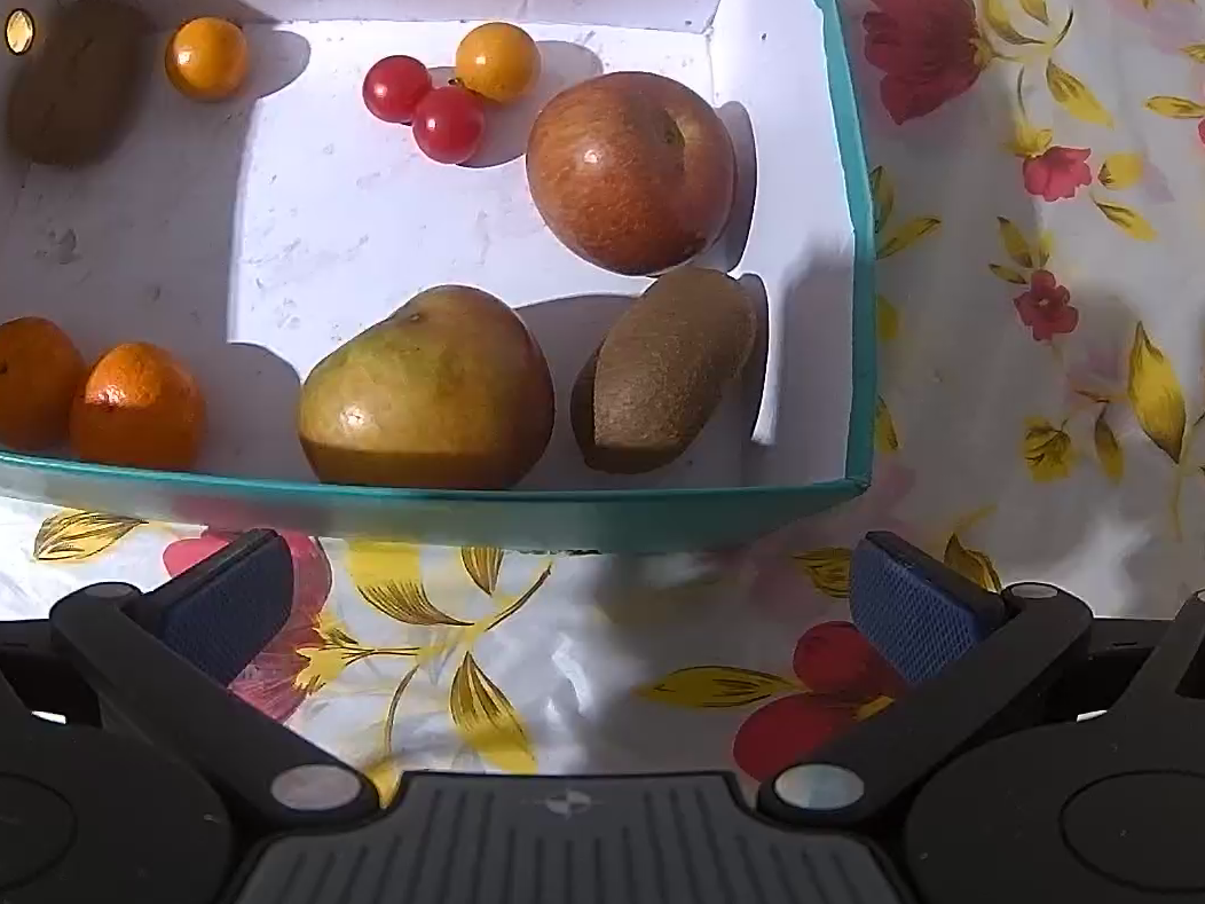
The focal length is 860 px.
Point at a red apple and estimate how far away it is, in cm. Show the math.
Location: (629, 162)
Edges: (536, 204), (730, 139)
Apparent size = sqrt((730 - 536)^2 + (204 - 139)^2) = 205 px
Real size ≈ 6.5 cm
Depth = focal length * real size / apparent size = 860 * 6.5 / 205 = 27.3 cm
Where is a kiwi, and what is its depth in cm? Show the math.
Location: (661, 369)
Edges: (595, 468), (727, 275)
Apparent size = sqrt((727 - 595)^2 + (468 - 275)^2) = 234 px
Real size ≈ 6.8 cm
Depth = focal length * real size / apparent size = 860 * 6.8 / 234 = 25.0 cm
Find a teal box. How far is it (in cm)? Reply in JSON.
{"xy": [242, 235], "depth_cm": 29.1}
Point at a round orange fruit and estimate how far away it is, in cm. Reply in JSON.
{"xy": [140, 410], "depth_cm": 23.3}
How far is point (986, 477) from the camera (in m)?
0.273
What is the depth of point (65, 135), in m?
0.275
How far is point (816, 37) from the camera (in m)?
0.216
